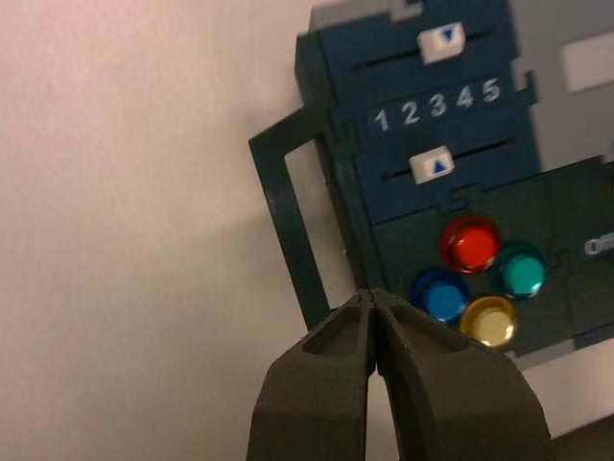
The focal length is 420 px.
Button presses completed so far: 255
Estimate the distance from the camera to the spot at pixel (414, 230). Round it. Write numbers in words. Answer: twenty-two centimetres
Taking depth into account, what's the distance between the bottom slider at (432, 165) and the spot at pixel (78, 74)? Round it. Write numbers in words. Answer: twenty-four centimetres
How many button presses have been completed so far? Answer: So far, 255 button presses have been completed.
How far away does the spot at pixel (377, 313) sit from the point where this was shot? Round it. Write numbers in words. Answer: twelve centimetres
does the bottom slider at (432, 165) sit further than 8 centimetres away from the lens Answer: yes
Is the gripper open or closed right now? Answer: It looks closed.
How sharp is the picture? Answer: The picture is somewhat soft and blurry, especially toward the edges.
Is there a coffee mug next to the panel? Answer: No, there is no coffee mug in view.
